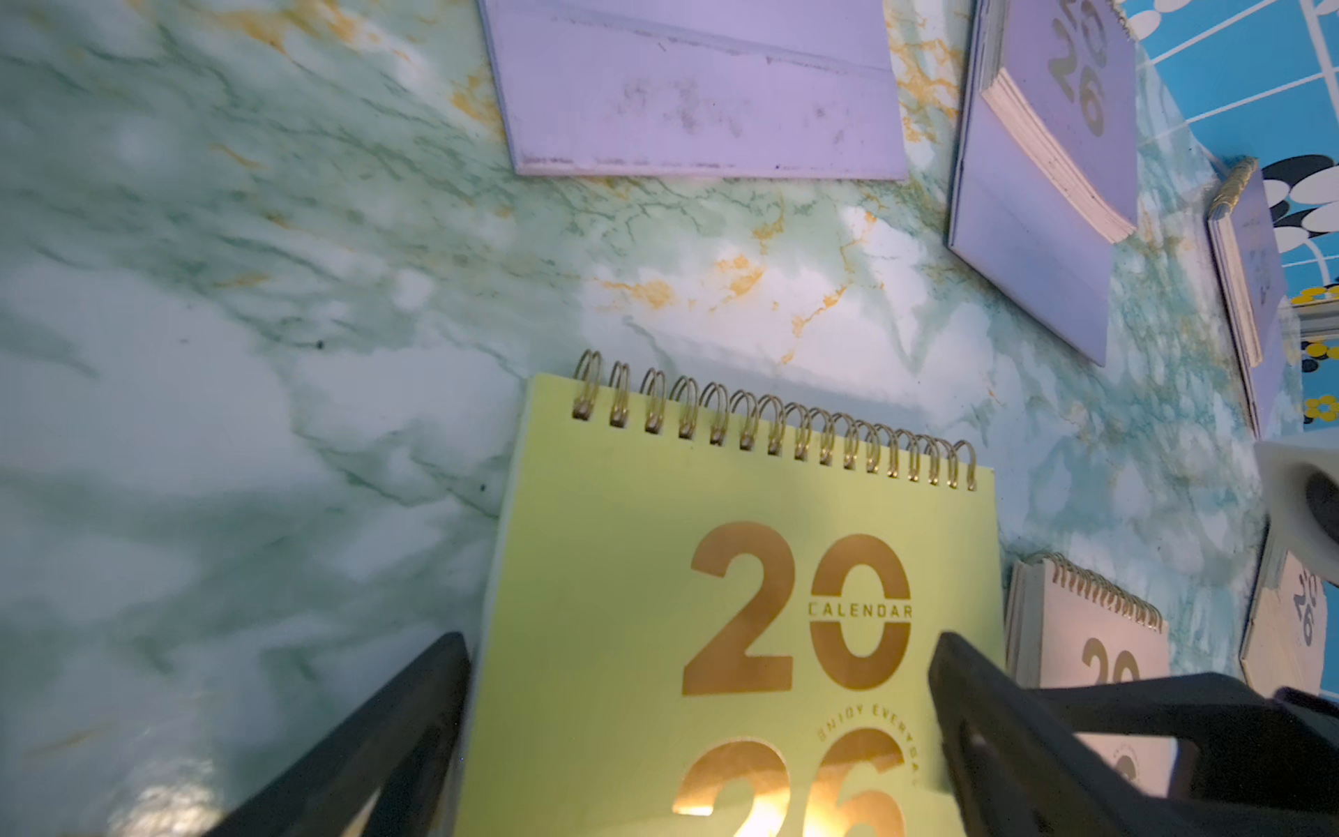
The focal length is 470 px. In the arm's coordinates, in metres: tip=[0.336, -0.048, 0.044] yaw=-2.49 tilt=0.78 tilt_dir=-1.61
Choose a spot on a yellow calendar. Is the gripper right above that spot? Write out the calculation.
Yellow calendar: at (746, 550)
Going straight down, the gripper lands at: (654, 631)
Gap right in the image: about 0.027 m
Gap up in the image: about 0.015 m
Image right, in the arm's axes = (cos(yaw), sin(yaw)) = (cos(-2.49), sin(-2.49)) = (-0.795, -0.606)
Image up, in the arm's axes = (-sin(yaw), cos(yaw)) = (0.606, -0.795)
Move = gap right * image right + gap up * image up = 0.027 * (-0.795, -0.606) + 0.015 * (0.606, -0.795) = (-0.012, -0.028) m
Target = tip + move = (0.336, -0.048) + (-0.012, -0.028) = (0.324, -0.076) m
Length of the move = sqrt((-0.012)^2 + (-0.028)^2) = 0.030 m
Lined up (within 0.02 m)? 0.030 >= 0.02, so no
